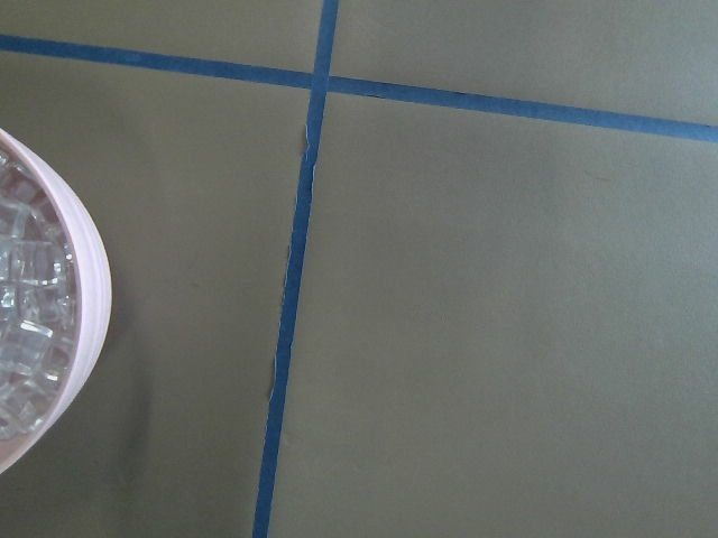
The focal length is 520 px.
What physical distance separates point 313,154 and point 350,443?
188 mm

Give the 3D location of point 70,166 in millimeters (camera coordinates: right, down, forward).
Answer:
(-186, -65, 332)

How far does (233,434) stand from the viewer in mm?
336

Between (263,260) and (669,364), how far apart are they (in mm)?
271

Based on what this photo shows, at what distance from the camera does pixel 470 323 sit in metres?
0.34

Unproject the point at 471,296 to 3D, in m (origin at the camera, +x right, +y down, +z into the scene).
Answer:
(0.072, 0.019, 0.335)

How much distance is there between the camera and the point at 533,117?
0.33 metres

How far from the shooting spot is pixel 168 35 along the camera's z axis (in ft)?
1.09

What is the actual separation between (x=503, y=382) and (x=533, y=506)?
3.27 inches

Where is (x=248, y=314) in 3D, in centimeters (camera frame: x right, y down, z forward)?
(-7.2, 3.0, 33.4)

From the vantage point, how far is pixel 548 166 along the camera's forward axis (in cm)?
33.3

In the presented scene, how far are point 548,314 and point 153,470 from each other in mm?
275

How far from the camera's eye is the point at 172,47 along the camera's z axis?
0.33 meters

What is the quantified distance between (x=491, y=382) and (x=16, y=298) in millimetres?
282

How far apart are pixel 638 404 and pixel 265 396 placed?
9.53 inches

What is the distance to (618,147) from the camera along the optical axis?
13.09 inches

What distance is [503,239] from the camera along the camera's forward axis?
334mm

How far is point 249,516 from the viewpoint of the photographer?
0.34m
